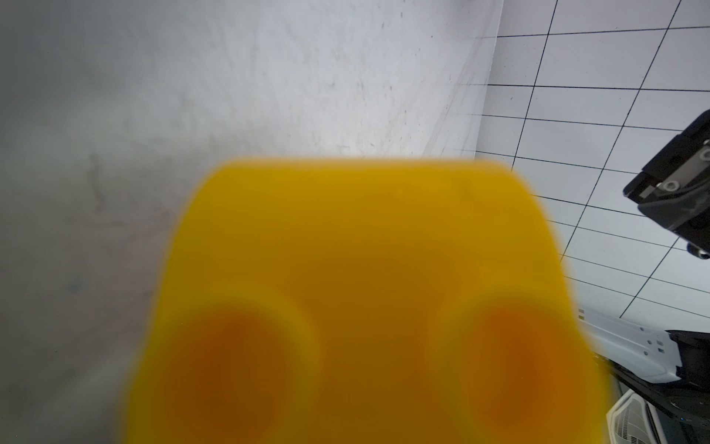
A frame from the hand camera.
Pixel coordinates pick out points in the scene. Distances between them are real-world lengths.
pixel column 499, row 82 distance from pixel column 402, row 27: 0.56 meters
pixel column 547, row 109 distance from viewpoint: 0.54 meters
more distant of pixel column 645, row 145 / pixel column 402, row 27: pixel column 645, row 145
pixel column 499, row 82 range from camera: 0.55 meters
